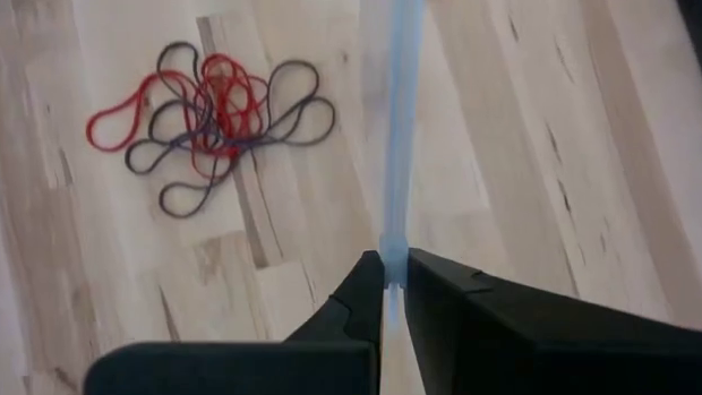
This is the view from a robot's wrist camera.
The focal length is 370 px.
Compute the depth of the point at (195, 182) in camera coordinates. 0.267 m.
How far off is the point at (630, 159) from whoever took this picture? 0.266 m.
What's the camera depth reading for the point at (562, 100)? 0.271 m.
Verify: the point at (430, 125) has smaller depth from the camera than the point at (375, 323). Answer yes or no. No.
